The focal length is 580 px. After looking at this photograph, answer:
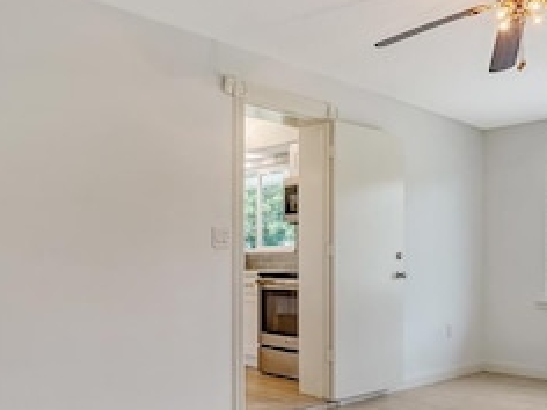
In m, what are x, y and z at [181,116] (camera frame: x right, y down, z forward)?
(-0.53, -0.49, 3.32)

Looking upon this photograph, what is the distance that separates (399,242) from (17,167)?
10.2ft

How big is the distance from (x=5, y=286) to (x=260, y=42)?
6.70 ft

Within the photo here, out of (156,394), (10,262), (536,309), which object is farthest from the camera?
(536,309)

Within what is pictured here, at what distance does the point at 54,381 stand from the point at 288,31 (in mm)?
2284

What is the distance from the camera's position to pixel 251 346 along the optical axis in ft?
18.5

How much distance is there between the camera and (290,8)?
3.10 m

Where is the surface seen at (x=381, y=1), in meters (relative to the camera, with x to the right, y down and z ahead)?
(0.53, -1.01, 3.04)

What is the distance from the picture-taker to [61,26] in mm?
2862

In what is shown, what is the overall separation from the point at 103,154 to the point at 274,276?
2.55m

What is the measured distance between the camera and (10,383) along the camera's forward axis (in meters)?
2.52

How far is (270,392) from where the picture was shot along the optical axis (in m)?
4.40

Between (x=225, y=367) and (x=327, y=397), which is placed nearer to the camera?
(x=225, y=367)

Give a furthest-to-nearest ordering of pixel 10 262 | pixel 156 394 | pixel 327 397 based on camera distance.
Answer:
pixel 327 397 > pixel 156 394 > pixel 10 262

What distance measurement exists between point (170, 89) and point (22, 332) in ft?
5.04

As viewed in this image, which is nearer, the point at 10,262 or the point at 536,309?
the point at 10,262

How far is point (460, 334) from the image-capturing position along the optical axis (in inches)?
215

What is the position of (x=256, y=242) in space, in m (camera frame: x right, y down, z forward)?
(-0.22, 0.45, 6.57)

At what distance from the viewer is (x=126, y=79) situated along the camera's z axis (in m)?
3.10

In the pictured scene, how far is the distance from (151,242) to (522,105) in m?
3.50

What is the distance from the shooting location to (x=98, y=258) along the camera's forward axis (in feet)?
9.51

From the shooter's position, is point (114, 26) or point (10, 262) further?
point (114, 26)

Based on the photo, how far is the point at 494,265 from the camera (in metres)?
5.75
